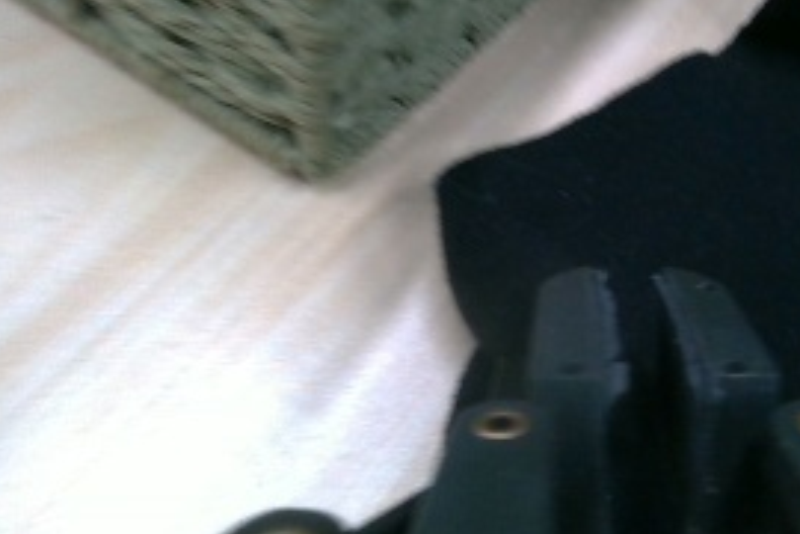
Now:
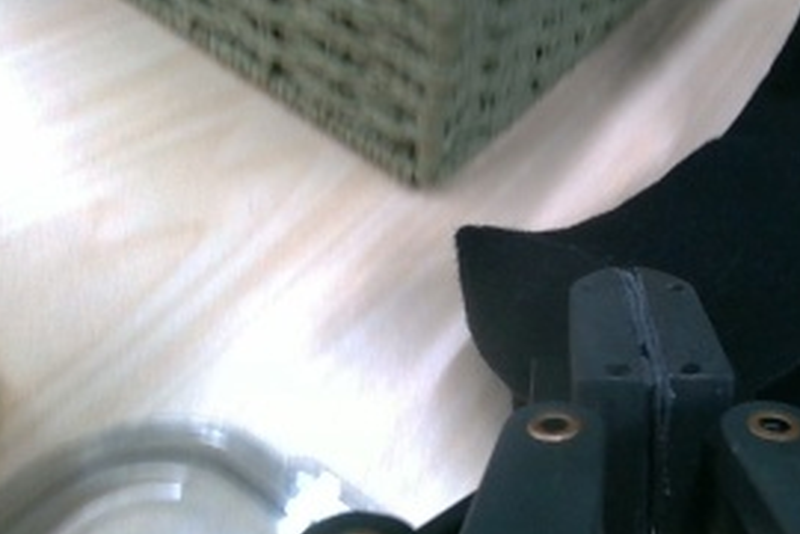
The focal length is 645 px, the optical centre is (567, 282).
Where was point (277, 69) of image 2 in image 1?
[87, 9]
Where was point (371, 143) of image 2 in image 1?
[235, 120]
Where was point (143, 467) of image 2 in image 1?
out of view
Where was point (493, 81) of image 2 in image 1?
[405, 31]
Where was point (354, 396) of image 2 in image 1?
[199, 506]
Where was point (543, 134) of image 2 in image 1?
[483, 101]
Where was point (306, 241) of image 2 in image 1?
[135, 267]
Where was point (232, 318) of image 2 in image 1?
[5, 397]
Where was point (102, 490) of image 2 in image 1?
out of view
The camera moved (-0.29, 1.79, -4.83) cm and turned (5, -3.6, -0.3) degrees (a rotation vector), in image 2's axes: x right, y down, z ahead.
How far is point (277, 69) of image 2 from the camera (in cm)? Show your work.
In image 1: (87, 9)
Lens distortion: small
Corrected for the turn = (87, 9) rotated by (-5, 3.6, 0.3) degrees = (162, 81)
Disparity in x = 162 − 277 = -115 px
Pixels from centre = 162 − 567 = -405 px
Depth = (focal length × move right − pixels from centre × move ahead) ÷ disparity = (645 × (-0.29) − (-405) × (-4.83)) ÷ (-115) = (-187.05 − 1956.15) ÷ (-115) = -2143.2 ÷ (-115) = 18.6 cm
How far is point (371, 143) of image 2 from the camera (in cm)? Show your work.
In image 1: (235, 120)
Lens distortion: small
Corrected for the turn = (235, 120) rotated by (-5, 3.6, 0.3) degrees = (291, 181)
Disparity in x = 291 − 371 = -80 px
Pixels from centre = 291 − 567 = -276 px
Depth = (focal length × move right − pixels from centre × move ahead) ÷ disparity = (645 × (-0.29) − (-276) × (-4.83)) ÷ (-80) = (-187.05 − 1333.08) ÷ (-80) = -1520.13 ÷ (-80) = 19.0 cm
